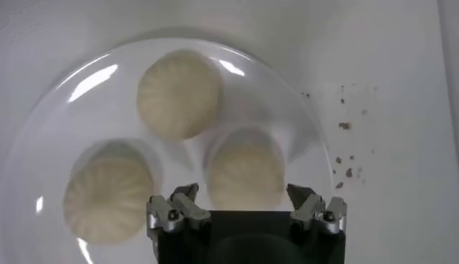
From this photo, how wide is the baozi?
Options: 0.287 metres | 0.128 metres | 0.086 metres | 0.192 metres
Answer: 0.086 metres
Give an estimate of the distance between the baozi at column 180, row 93 and the white plate at column 43, row 137.
Options: 0.132 metres | 0.015 metres | 0.031 metres | 0.063 metres
Answer: 0.132 metres
